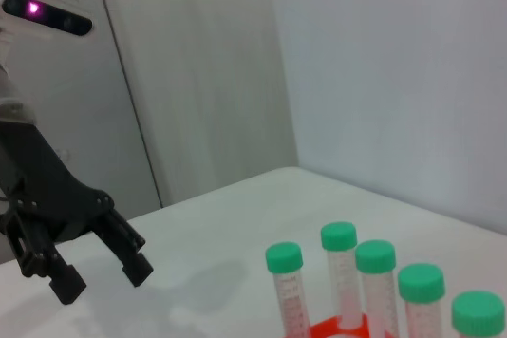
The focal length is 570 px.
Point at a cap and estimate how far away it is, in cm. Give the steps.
Location: (478, 310)
Edge pixels: (478, 291), (478, 337)
Size in the image = 337 - 291 = 46 px
Real size ≈ 2.0 cm
Depth = focal length * real size / size in the image = 570 * 2.0 / 46 = 24.8 cm
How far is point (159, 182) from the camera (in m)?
2.272
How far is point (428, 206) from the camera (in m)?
0.667
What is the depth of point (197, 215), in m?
0.797
